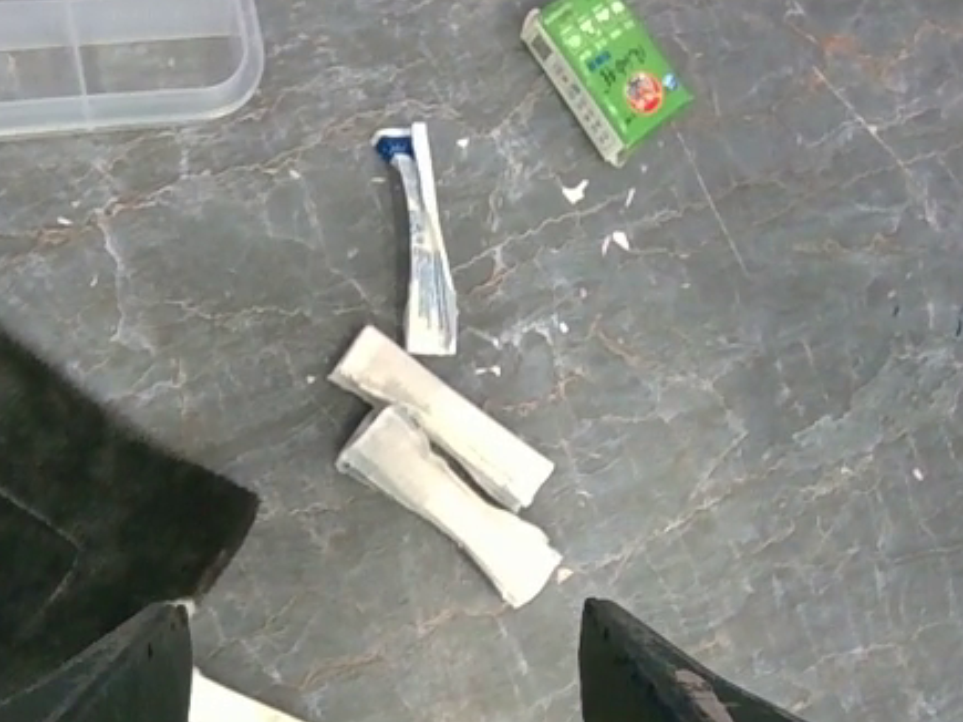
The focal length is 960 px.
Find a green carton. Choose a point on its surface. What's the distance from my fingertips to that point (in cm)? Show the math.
Where the fingertips would meet: at (380, 621), depth: about 14.9 cm
Green carton: at (583, 34), depth: about 34.1 cm
Forward = object depth - fingertip depth = 34.1 - 14.9 = 19.2 cm
Right of the fingertips: about 7.0 cm
Down from the fingertips: about -18.6 cm
Distance = sqrt(forward^2 + right^2 + down^2) = sqrt(19.2^2 + 7.0^2 + (-18.6)^2) = 27.6 cm
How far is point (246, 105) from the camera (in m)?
0.33
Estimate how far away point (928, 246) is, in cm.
39.6
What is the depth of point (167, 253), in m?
0.32
